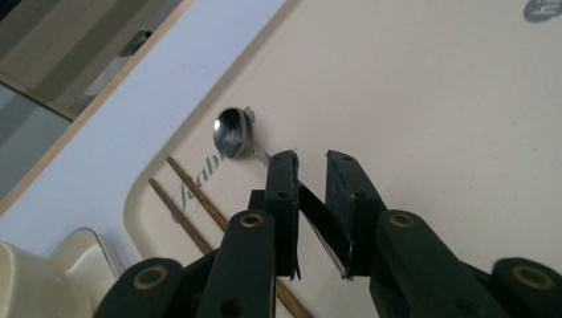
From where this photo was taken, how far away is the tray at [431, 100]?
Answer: 16.2 centimetres
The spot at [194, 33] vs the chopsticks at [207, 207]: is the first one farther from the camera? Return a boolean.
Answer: true
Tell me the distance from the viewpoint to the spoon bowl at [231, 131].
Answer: 20.6 centimetres
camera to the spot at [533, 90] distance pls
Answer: 14.1 centimetres
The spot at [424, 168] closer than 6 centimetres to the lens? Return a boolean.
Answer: false
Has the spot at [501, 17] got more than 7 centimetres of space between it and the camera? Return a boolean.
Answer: true
